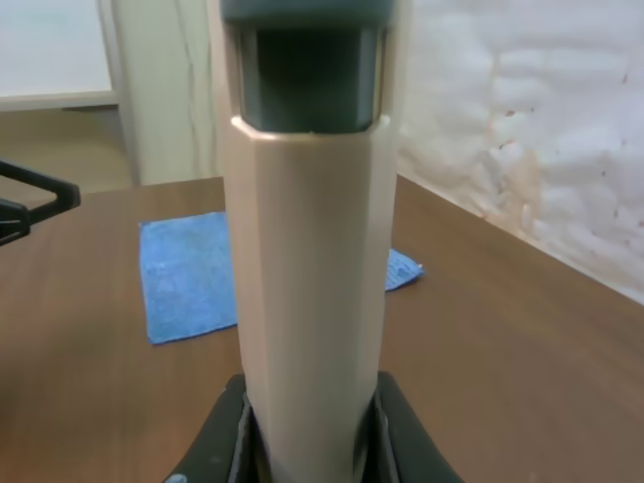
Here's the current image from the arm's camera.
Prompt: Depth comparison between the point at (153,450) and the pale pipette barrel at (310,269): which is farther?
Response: The point at (153,450)

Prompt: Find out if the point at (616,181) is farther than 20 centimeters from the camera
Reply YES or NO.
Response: YES

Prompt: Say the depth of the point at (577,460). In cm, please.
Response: 30.3 centimeters

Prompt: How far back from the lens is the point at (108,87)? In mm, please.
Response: 1272 millimeters

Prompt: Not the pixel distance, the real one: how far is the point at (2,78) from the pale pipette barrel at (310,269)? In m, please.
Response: 1.468 meters

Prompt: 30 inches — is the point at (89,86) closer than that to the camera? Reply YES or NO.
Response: NO

